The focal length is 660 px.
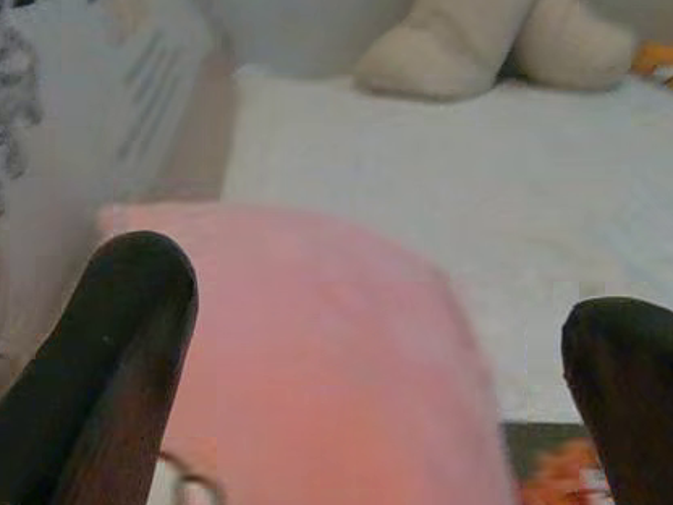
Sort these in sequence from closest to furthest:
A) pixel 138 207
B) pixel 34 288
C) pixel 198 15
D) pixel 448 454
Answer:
pixel 448 454, pixel 34 288, pixel 138 207, pixel 198 15

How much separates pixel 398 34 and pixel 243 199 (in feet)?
1.72

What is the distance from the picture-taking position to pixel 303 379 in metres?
0.24

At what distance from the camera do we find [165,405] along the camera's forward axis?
0.09 metres

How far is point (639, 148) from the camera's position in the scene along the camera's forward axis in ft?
2.94

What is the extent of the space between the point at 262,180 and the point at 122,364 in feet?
2.42

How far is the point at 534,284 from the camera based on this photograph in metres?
0.59

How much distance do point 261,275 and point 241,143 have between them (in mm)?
634

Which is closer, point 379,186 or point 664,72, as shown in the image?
point 379,186

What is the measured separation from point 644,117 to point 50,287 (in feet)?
2.99

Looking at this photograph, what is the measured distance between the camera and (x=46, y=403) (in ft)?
0.20

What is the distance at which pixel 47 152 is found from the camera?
39.7 centimetres

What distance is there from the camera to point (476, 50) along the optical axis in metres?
1.10

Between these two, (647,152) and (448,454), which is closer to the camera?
(448,454)

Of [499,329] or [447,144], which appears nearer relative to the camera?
[499,329]

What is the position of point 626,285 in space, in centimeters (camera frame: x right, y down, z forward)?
(26.1, 3.0, 59.4)

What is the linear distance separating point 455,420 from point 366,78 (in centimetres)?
94.1

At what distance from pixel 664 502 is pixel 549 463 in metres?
0.34

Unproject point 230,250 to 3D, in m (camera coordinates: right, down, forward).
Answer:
(-0.053, -0.001, 0.329)

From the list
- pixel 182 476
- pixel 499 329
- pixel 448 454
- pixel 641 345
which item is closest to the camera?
pixel 641 345

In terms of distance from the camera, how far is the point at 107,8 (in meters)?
0.57

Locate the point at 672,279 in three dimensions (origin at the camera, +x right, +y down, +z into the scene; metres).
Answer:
(0.308, 0.025, 0.607)

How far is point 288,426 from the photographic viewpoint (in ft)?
0.73
